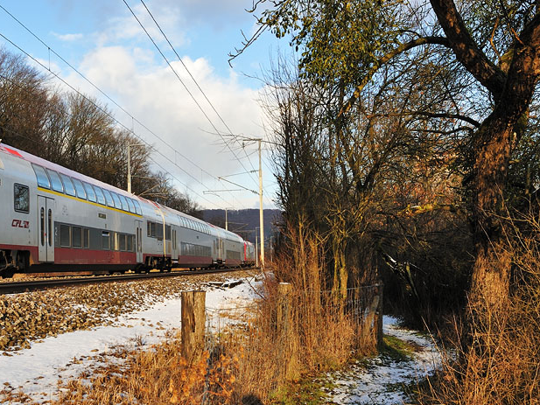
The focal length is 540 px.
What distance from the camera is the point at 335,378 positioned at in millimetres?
8993

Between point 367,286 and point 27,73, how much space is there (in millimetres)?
35646

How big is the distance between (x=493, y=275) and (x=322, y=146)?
5.36 m

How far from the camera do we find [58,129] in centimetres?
4463

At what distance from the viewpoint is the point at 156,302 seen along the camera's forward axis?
1305 cm

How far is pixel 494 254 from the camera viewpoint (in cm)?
718

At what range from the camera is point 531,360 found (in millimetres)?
5190

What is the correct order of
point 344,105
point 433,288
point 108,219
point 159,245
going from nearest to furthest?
point 344,105
point 433,288
point 108,219
point 159,245

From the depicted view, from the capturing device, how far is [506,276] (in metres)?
7.02

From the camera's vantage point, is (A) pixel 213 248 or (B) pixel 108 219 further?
(A) pixel 213 248

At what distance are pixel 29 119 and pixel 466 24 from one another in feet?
116

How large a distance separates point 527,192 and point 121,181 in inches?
2023

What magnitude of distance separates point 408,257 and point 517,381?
1106cm

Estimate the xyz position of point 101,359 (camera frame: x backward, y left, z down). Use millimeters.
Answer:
(-6927, 2233, 2088)

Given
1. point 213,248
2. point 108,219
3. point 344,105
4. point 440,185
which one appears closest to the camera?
point 344,105

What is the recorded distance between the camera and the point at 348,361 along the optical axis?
10.1 metres

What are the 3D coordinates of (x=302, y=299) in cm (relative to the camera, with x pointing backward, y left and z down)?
(-917, -52, 163)

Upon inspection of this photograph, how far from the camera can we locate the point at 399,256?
1592 cm

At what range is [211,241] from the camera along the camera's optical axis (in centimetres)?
4129

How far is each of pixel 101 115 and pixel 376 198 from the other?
43264 mm

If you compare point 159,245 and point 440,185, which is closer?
point 440,185

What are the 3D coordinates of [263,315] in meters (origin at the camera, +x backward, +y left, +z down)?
(-8.73, 0.11, 1.82)

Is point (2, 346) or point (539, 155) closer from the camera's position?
point (2, 346)
